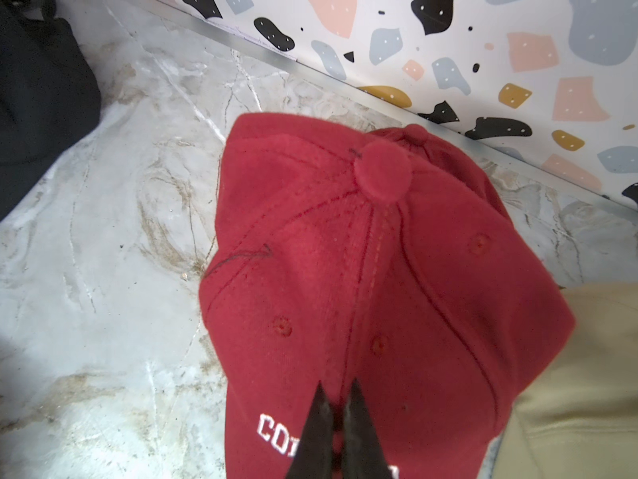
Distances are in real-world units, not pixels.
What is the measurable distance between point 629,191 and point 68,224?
50.5 cm

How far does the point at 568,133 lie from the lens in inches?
8.12

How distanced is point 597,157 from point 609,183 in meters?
0.035

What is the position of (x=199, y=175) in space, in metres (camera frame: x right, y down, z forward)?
(-0.111, -0.056, 0.260)

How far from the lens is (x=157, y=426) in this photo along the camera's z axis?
0.696 feet

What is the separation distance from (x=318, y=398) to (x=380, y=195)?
0.208 feet

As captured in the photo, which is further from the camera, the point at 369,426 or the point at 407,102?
the point at 407,102

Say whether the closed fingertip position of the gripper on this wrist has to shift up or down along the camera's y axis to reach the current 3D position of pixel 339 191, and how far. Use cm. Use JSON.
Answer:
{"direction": "up", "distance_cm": 6.6}

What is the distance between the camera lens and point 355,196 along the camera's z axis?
0.092 m

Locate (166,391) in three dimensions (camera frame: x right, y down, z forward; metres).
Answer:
(-0.118, 0.110, 0.217)

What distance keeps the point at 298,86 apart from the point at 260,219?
8.44 inches

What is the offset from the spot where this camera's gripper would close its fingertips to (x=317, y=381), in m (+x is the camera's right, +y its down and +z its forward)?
(-0.008, -0.011, -0.016)

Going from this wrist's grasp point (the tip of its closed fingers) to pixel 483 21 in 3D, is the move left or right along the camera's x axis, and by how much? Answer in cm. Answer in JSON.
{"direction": "right", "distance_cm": 10.6}

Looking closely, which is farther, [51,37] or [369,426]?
[51,37]

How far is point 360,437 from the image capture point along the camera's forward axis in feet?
0.216

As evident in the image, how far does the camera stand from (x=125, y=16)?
0.316m

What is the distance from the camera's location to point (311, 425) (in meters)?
0.071

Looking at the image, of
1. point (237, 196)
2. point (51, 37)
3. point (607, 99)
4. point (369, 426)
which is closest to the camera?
point (369, 426)

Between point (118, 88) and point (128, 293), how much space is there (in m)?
0.201

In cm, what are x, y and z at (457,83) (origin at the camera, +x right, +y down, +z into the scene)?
(12.1, -12.6, 22.3)

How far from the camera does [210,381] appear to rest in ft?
0.704

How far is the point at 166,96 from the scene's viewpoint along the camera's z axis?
0.933 feet

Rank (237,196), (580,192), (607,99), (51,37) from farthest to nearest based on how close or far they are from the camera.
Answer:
1. (51,37)
2. (580,192)
3. (607,99)
4. (237,196)

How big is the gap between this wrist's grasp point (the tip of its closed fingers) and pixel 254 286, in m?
0.047

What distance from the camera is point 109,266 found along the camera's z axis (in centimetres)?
24.7

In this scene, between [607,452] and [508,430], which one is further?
[508,430]

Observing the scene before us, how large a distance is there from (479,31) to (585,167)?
152mm
